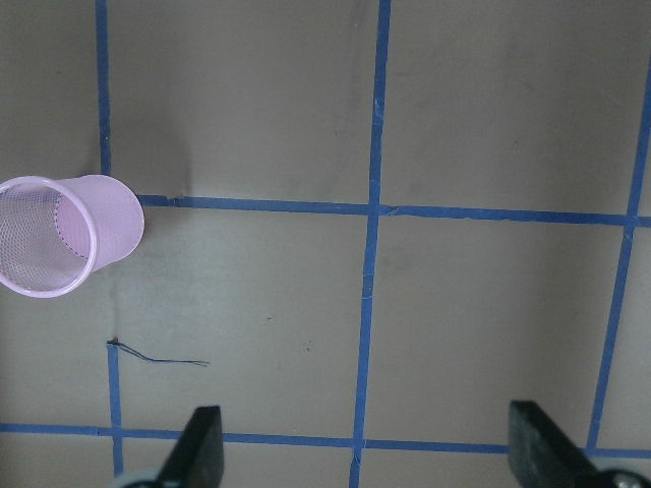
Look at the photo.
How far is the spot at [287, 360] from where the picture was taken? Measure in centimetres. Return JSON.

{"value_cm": 46.6}

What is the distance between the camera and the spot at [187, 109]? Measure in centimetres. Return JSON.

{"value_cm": 42.1}

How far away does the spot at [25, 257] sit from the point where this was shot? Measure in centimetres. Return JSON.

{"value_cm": 37.6}

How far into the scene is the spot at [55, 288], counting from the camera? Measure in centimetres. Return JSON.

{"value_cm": 35.8}

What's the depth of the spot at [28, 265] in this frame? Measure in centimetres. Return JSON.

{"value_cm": 37.4}

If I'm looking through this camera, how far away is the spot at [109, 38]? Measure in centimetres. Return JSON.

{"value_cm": 41.0}

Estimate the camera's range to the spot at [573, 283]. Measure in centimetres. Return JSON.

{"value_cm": 44.8}

